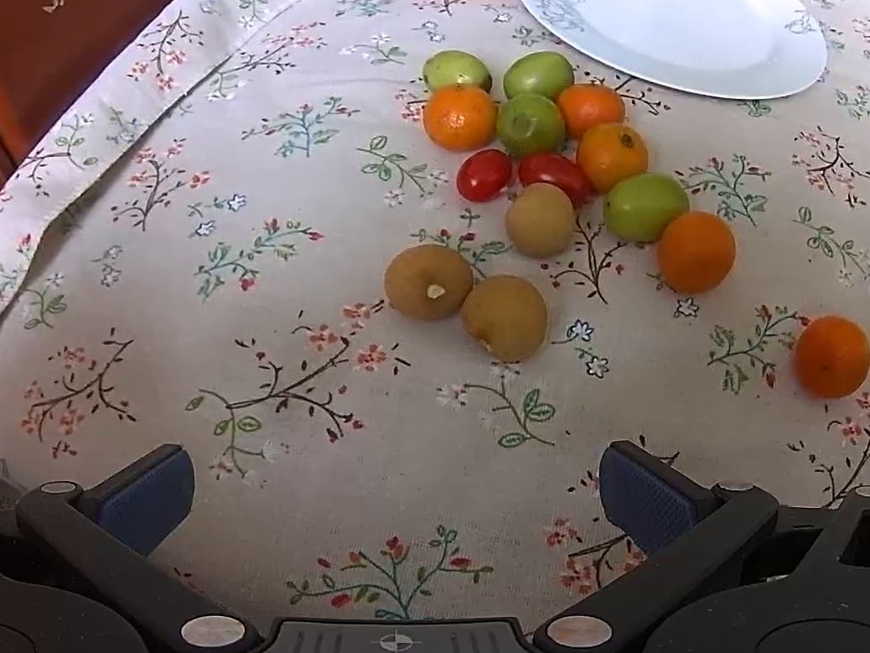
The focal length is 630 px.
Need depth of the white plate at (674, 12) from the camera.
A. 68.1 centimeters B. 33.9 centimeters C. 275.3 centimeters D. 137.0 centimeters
B
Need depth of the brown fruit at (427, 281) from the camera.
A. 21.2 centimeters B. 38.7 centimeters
A
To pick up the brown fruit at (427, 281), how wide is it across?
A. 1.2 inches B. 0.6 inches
A
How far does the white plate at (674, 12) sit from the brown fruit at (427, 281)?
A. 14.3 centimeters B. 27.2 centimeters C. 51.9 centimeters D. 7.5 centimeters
B
